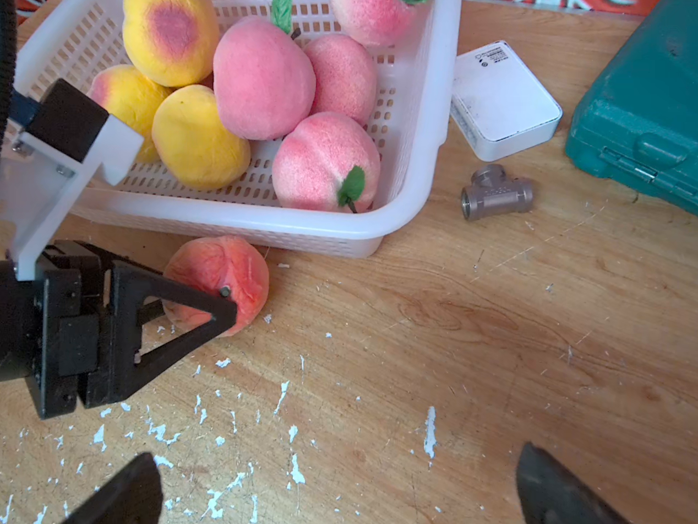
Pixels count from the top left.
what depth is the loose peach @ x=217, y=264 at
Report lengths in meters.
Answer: The camera is 0.242 meters from the loose peach @ x=217, y=264.
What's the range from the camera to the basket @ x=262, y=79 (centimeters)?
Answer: That's 24.7 centimeters.
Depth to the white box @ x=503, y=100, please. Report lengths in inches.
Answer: It's about 12.5 inches away.
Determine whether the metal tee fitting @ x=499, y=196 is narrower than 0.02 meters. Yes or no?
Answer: no
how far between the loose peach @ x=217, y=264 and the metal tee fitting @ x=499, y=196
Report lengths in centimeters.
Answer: Straight line: 20.9 centimeters.
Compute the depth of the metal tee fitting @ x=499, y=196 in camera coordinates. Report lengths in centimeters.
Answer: The camera is 27.8 centimeters from the metal tee fitting @ x=499, y=196.
